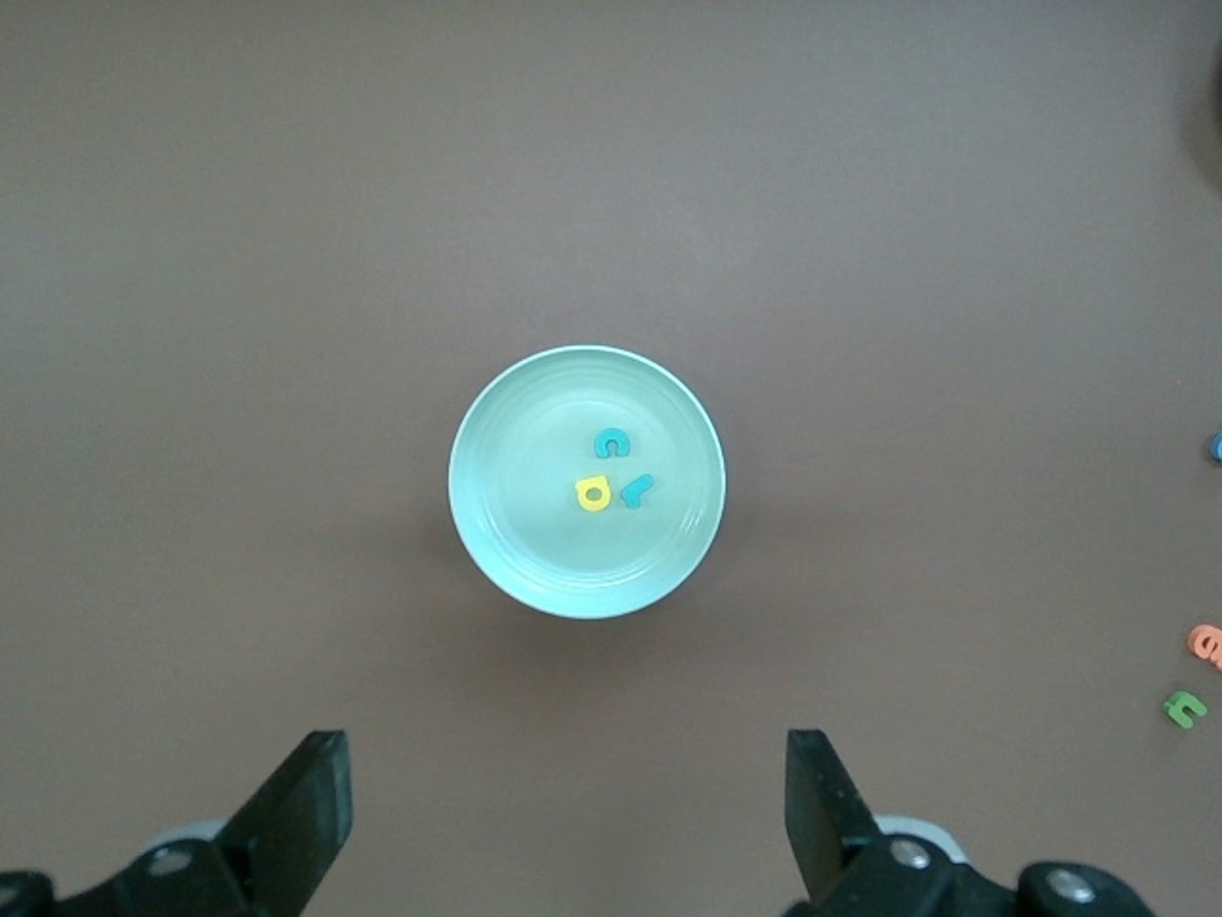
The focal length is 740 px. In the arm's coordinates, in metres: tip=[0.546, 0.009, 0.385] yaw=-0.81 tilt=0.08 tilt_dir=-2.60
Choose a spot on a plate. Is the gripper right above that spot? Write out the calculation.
Plate: pixel (587, 467)
Spot straight below the gripper: (612, 462)
Offset right in the image ≈ -0.018 m
Offset up in the image ≈ -0.003 m
Image right, in the arm's axes = (cos(yaw), sin(yaw)) = (cos(-0.81), sin(-0.81)) = (0.689, -0.724)
Image up, in the arm's axes = (-sin(yaw), cos(yaw)) = (0.724, 0.689)
Move = offset right × image right + offset up × image up = -0.018 × (0.689, -0.724) + (-0.003) × (0.724, 0.689) = (-0.015, 0.011) m
New position = tip + move = (0.546, 0.009) + (-0.015, 0.011) = (0.531, 0.020) m
Distance to move = √((-0.015)² + 0.011²) = 0.019 m
Lined up (within 0.02 m)? 0.019 < 0.02, so yes
